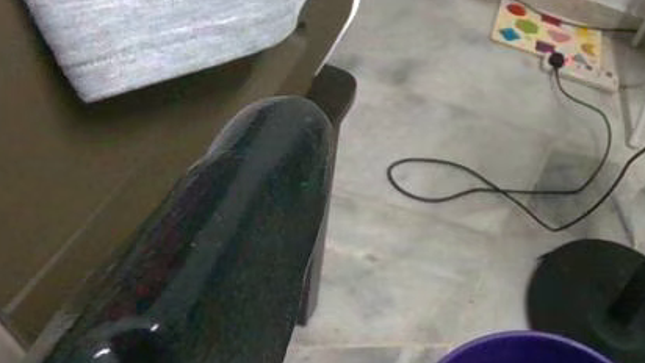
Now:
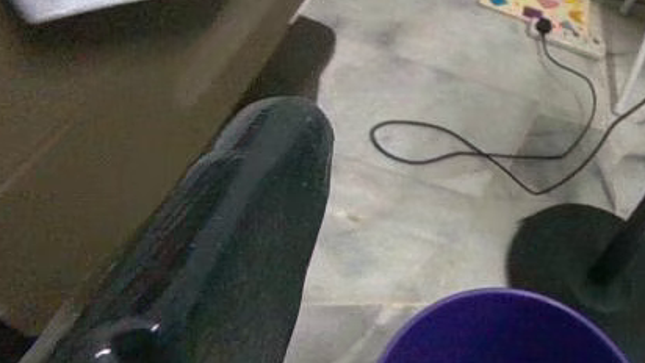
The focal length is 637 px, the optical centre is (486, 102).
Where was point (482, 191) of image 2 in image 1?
[500, 228]
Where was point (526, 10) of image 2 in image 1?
[539, 44]
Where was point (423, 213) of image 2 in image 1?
[441, 252]
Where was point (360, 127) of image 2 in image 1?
[377, 166]
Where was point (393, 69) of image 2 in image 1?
[409, 107]
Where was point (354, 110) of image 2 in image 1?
[371, 149]
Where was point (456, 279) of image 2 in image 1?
[476, 318]
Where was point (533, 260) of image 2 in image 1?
[552, 298]
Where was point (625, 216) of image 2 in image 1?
[644, 251]
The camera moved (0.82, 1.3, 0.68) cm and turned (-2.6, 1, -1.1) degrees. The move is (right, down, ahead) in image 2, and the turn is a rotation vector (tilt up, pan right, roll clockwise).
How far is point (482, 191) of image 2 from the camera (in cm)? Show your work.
Same point in image 1: (500, 228)
Lens distortion: small
With the camera's turn undone = (500, 228) rotated by (2.6, -1, 1.1) degrees = (487, 198)
Parallax in y = 198 - 191 = 7 px, too small to triangulate
Depth by eye ≈ 109.9 cm
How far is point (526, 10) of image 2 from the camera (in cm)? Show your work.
Same point in image 1: (539, 44)
Lens distortion: small
With the camera's turn undone = (539, 44) rotated by (2.6, -1, 1.1) degrees = (529, 16)
Parallax in y = 16 - 10 = 6 px, too small to triangulate
Depth by eye ≈ 149.3 cm
